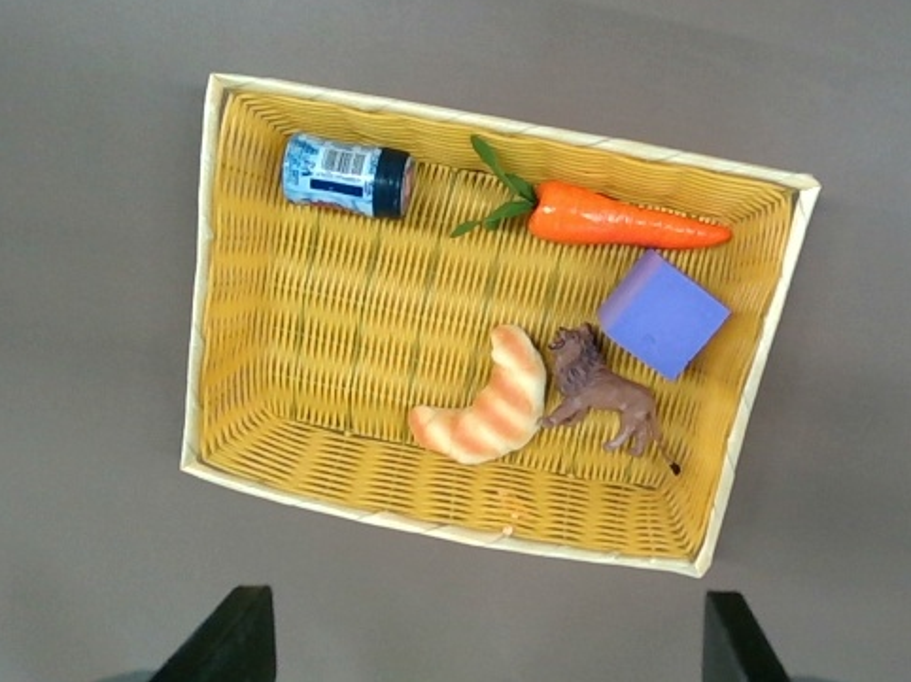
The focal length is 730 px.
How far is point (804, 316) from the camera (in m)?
0.546
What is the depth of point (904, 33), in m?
0.497
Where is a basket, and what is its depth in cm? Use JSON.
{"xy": [337, 320], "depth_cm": 55.3}
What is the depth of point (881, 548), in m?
0.590
